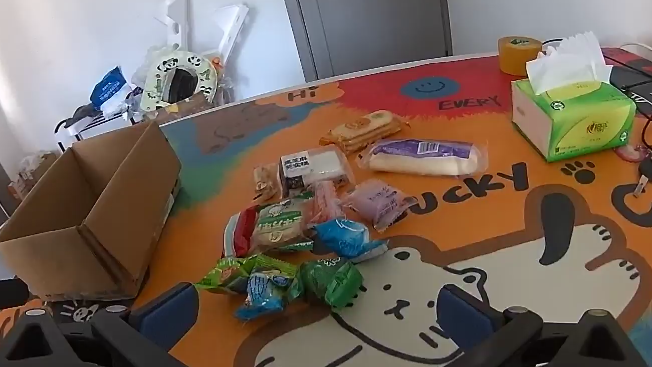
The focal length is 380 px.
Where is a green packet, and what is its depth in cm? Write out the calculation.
Location: (334, 281)
Endpoints: (303, 264), (357, 293)
Apparent span = sqrt((357 - 303)**2 + (293 - 264)**2) = 61 px
True span ~ 4.5 cm
Depth = focal length * true span / apparent span = 380 * 4.5 / 61 = 28.0 cm
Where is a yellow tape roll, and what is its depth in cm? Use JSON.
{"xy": [517, 50], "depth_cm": 51.0}
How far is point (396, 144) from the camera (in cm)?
37.6
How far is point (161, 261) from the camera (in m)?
0.367
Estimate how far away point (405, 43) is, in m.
1.940
